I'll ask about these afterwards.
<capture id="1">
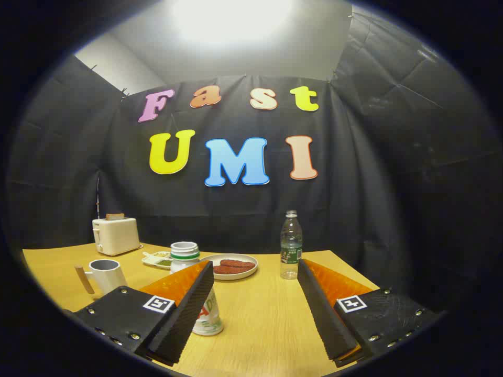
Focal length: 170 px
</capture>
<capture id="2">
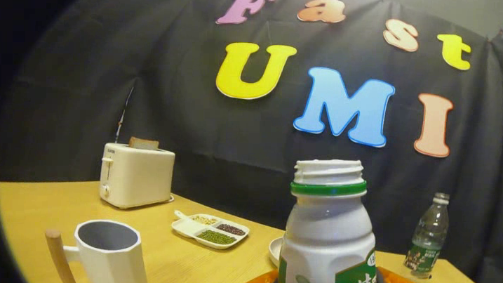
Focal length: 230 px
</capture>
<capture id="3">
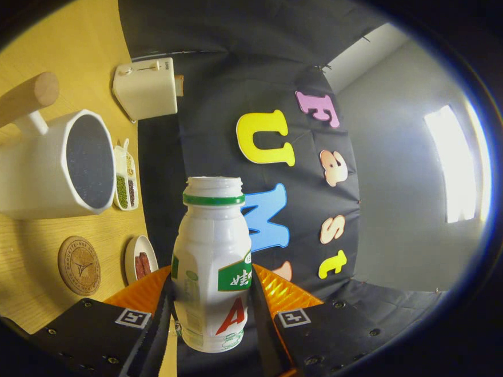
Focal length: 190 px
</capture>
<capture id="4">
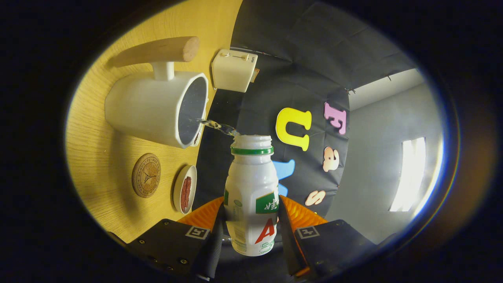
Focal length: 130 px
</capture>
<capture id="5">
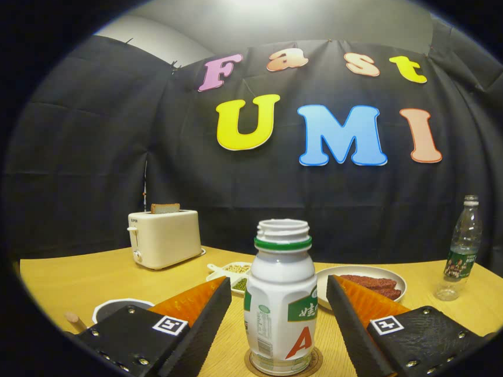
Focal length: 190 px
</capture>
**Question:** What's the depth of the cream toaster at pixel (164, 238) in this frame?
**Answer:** Approx. 51.5 cm.

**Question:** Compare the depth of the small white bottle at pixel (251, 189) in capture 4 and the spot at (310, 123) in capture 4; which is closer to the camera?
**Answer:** The small white bottle at pixel (251, 189) in capture 4.

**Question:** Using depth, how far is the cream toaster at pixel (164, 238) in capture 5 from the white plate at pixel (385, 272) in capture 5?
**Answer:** Approx. 57.6 cm.

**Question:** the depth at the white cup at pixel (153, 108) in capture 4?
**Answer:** Approx. 7.0 cm.

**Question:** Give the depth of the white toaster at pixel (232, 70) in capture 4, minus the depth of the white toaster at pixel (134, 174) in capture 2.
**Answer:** -19.1 cm.

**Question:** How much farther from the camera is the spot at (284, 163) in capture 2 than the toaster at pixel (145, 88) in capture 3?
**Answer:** 46.4 cm.

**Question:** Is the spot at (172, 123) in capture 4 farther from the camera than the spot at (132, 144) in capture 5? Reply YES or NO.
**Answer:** NO.

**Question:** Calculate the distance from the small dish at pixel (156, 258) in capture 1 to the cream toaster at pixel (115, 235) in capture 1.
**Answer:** Approx. 27.3 cm.

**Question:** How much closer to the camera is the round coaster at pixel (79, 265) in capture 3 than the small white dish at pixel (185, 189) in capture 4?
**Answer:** 21.0 cm.

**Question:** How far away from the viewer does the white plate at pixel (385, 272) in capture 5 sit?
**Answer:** Approx. 27.4 cm.

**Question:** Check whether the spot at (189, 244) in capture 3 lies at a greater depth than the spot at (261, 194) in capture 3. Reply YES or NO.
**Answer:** NO.

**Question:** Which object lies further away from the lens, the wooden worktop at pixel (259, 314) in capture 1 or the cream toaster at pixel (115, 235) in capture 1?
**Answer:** The cream toaster.

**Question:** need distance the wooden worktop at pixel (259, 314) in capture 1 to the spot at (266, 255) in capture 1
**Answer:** Approx. 36.9 cm.

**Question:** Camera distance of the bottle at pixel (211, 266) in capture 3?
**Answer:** Approx. 9.5 cm.

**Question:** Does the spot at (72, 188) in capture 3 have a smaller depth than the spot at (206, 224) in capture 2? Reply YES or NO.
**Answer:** YES.

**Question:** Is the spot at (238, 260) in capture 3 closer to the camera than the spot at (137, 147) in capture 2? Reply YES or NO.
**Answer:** YES.

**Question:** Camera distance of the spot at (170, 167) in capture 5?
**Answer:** Approx. 117.2 cm.

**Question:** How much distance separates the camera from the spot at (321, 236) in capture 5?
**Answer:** Approx. 69.4 cm.

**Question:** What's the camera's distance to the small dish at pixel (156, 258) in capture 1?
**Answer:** Approx. 52.8 cm.

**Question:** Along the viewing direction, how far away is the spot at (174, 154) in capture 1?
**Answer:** Approx. 102.6 cm.

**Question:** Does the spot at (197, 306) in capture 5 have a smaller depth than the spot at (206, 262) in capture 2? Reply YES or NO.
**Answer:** YES.

